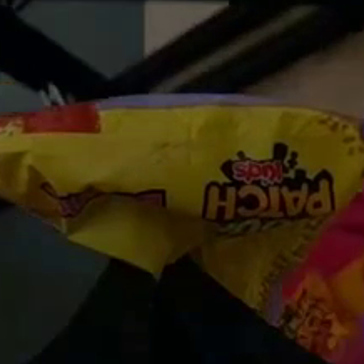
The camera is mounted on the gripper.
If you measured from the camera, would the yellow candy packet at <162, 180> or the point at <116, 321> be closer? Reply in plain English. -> I'd say the point at <116, 321>.
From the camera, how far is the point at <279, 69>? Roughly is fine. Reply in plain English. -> 0.44 metres, roughly.
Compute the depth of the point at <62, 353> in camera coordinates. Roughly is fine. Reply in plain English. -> Maybe 0.06 metres.
